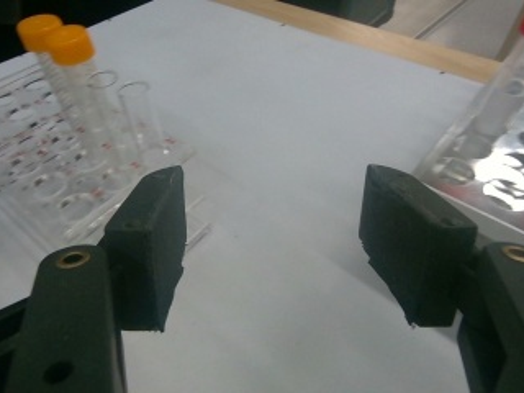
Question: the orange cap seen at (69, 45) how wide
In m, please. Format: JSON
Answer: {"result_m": 0.020}

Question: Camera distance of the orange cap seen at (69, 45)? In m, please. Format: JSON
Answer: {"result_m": 0.165}

